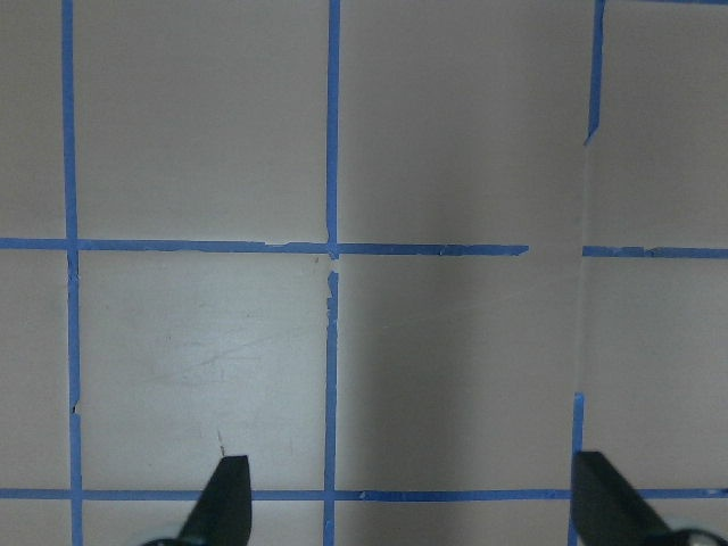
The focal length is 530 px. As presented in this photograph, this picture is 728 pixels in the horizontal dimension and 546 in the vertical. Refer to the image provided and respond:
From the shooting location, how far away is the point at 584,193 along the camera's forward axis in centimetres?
49.6

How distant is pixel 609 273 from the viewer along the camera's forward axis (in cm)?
50.2

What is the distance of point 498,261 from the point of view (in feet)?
1.63

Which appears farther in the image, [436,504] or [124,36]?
[436,504]

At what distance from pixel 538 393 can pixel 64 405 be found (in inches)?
17.70

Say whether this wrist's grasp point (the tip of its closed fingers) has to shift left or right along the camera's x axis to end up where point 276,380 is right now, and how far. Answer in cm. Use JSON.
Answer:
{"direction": "left", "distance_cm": 9.8}

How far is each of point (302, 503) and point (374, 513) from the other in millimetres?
71

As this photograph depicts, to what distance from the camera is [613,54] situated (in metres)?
0.49

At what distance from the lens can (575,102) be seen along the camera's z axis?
489mm

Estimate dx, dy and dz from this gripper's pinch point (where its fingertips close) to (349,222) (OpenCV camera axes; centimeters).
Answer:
(-2.8, -10.7, 33.0)

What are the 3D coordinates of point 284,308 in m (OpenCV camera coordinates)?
(-0.077, 0.032, 0.494)

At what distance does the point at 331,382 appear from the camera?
1.644 ft

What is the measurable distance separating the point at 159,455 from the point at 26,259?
219 mm

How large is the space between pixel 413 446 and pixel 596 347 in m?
0.20

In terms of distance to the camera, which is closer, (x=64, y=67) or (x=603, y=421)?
(x=64, y=67)

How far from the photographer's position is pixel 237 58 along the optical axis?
1.561 ft

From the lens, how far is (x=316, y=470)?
507 mm

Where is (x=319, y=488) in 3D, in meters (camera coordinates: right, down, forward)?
(-0.046, 0.206, 0.508)

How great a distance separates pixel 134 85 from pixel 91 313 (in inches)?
8.33

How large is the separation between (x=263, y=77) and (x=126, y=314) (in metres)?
0.25

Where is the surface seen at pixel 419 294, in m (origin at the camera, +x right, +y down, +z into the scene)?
(0.049, 0.018, 0.498)

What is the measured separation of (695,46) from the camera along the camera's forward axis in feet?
1.60

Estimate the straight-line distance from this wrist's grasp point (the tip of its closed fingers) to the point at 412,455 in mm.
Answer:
369

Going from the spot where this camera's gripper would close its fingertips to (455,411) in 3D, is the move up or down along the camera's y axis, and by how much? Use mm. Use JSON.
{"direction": "down", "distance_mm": 73}
